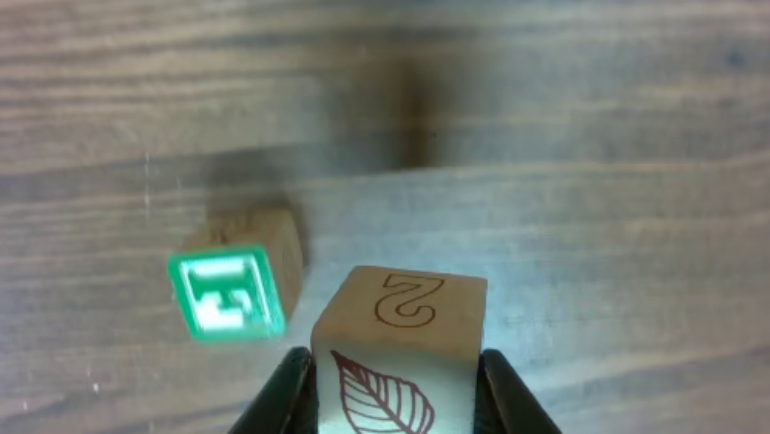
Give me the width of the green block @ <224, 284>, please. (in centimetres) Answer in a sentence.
A grasp on the green block @ <224, 284> requires a jaw opening of about 2.9 centimetres.
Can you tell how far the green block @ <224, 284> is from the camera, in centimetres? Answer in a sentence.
From the viewpoint of this photo, the green block @ <224, 284> is 14.0 centimetres away.
